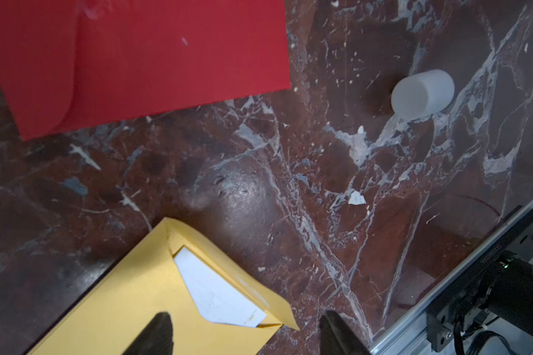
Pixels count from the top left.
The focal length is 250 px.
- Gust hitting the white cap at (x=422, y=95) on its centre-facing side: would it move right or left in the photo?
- right
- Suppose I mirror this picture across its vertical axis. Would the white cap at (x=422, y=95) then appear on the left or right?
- left
